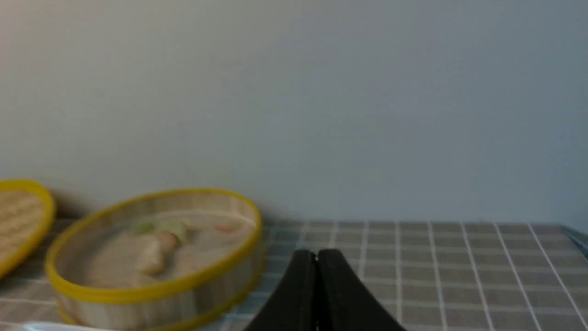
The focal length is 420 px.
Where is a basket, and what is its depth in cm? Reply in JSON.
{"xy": [176, 304], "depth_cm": 44.4}
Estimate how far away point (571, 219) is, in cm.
60.6
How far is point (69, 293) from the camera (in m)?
0.446
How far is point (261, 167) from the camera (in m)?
0.656
